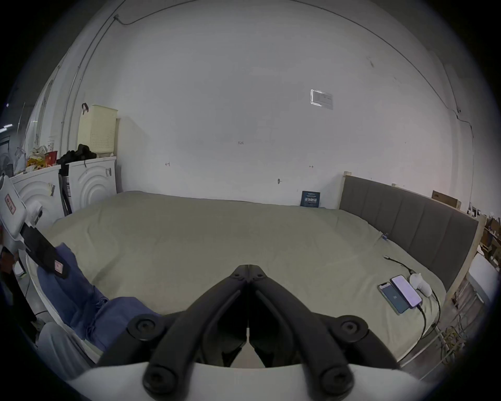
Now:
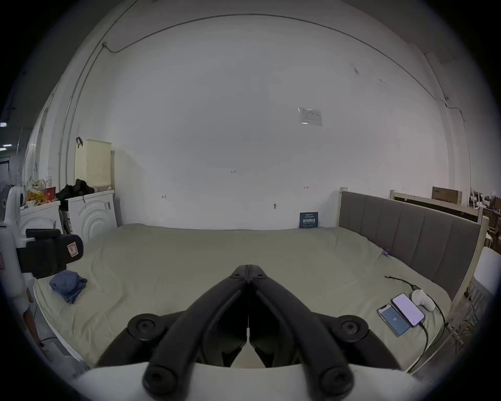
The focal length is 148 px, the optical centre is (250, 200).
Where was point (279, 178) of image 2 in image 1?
[285, 154]
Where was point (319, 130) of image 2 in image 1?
[329, 114]
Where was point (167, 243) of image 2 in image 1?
[168, 208]
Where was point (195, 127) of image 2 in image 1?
[205, 97]
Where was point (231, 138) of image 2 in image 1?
[241, 110]
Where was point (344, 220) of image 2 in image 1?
[345, 203]
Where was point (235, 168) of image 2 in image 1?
[242, 139]
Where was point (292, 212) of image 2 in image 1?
[294, 189]
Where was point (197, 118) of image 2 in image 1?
[208, 88]
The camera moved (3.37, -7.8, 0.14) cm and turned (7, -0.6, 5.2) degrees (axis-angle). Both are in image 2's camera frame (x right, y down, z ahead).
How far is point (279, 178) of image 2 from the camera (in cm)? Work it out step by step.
In image 1: (285, 154)
Lens distortion: small
Without the rotation = (285, 154) rotated by (-7, 0.6, -5.2) degrees = (282, 170)
Shift in y = 170 - 178 = -8 px, too small to triangulate
Depth ≈ 118.8 cm
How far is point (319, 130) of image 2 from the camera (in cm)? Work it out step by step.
In image 1: (329, 114)
Lens distortion: too large to triangulate
Depth ≈ 113.1 cm
